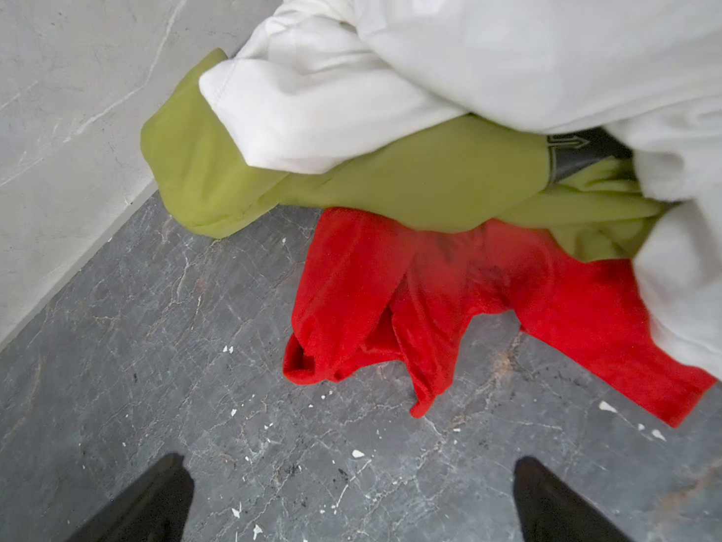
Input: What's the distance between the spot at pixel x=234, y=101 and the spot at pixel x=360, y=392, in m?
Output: 0.197 m
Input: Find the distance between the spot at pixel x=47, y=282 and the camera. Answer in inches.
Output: That's 17.5 in.
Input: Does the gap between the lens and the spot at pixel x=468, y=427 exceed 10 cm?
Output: yep
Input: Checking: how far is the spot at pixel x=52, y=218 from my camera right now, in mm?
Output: 386 mm from the camera.
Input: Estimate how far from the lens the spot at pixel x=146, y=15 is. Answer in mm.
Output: 288 mm or so.
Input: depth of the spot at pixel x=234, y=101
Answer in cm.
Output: The camera is 18.6 cm from the spot at pixel x=234, y=101.
